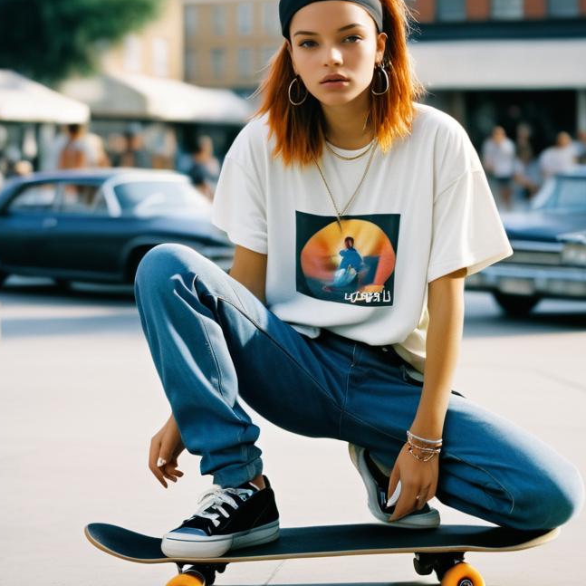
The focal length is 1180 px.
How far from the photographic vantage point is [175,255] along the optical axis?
117 inches

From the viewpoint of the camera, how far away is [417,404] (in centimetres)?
306

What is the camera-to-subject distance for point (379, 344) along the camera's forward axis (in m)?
3.12

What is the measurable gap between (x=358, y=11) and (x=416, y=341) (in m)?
0.89

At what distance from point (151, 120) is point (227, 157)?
4258cm

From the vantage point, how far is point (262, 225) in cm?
330

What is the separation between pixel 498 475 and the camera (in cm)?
296

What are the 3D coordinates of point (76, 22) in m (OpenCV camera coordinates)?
(-7.07, -8.84, 38.38)

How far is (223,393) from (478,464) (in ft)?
2.19

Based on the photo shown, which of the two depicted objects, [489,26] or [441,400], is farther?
[489,26]

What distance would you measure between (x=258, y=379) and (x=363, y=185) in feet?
1.96

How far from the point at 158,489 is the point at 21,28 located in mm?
35835

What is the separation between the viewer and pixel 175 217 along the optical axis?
40.0ft

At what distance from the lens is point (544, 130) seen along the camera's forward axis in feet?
116

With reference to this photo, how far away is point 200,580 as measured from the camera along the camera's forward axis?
122 inches

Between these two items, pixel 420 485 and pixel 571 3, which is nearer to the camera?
pixel 420 485

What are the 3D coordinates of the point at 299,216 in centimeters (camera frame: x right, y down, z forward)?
(2, -21, 325)

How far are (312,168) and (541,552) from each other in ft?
4.79

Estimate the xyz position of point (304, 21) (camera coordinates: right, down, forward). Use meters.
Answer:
(0.03, -0.71, 3.08)

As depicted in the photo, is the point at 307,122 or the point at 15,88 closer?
the point at 307,122

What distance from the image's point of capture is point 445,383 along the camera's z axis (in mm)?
2936
